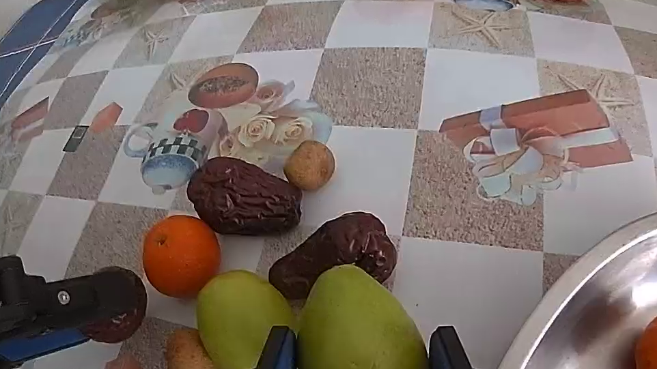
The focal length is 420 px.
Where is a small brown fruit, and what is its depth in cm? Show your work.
Pixel: (310, 165)
Edge pixels: (292, 184), (329, 148)
Size in the image = √((329 - 292)² + (184 - 148)²) = 52 px
Real size ≈ 2.5 cm
Distance = focal length · real size / size in the image = 420 · 2.5 / 52 = 20.2 cm
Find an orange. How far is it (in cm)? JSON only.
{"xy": [182, 255], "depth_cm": 17.2}
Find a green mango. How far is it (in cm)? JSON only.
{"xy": [365, 352], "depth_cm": 10.8}
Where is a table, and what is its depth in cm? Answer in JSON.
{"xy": [484, 90], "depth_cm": 21.7}
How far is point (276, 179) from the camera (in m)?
0.194
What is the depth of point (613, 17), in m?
0.240
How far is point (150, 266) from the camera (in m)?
0.174
